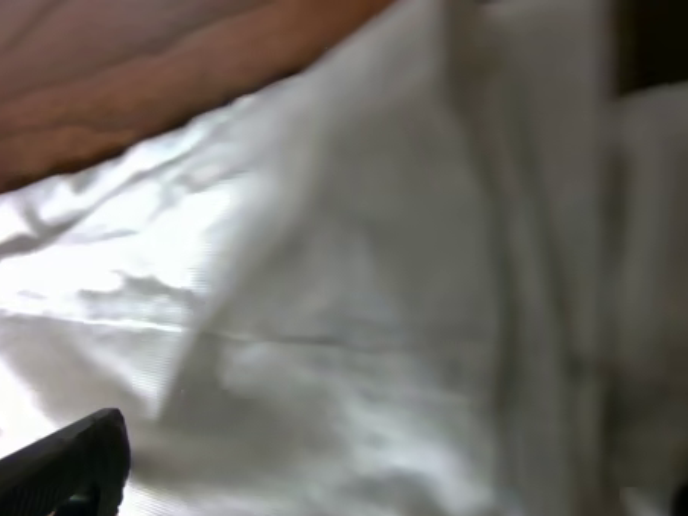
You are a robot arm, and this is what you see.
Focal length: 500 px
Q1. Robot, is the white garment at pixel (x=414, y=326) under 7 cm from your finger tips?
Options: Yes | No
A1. Yes

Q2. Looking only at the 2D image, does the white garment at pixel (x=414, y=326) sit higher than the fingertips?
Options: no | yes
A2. yes

